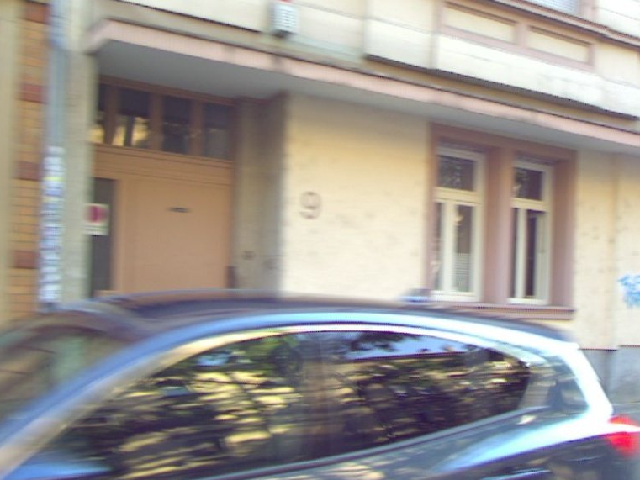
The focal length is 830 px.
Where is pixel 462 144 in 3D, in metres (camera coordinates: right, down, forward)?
(1.78, -1.14, 10.35)

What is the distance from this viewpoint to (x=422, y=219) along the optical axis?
375 inches

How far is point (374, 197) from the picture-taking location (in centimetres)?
926

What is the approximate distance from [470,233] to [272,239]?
9.60ft

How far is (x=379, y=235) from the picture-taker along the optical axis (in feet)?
30.3

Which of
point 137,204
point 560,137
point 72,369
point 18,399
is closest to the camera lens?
point 72,369

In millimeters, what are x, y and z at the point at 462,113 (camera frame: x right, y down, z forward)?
(1668, -1415, 9685)

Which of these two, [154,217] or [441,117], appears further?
[441,117]

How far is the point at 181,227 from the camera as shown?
8773 mm

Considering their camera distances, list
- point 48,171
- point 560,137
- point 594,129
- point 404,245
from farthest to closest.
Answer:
1. point 560,137
2. point 594,129
3. point 404,245
4. point 48,171

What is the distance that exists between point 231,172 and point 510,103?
3.20 metres

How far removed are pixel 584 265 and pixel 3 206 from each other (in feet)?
24.1

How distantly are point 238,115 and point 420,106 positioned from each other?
6.87 feet

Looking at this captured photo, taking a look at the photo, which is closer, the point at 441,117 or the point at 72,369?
the point at 72,369

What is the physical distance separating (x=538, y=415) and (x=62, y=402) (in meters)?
1.96

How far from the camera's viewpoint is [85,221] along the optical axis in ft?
27.2

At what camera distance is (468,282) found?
10.4 m

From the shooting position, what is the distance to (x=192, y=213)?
8.83 metres

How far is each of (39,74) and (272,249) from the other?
275 centimetres

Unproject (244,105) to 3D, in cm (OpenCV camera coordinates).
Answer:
(-81, -138, 905)

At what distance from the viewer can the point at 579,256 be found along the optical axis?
10939 millimetres

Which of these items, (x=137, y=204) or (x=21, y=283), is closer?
(x=21, y=283)

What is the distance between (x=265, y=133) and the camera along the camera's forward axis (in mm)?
8945
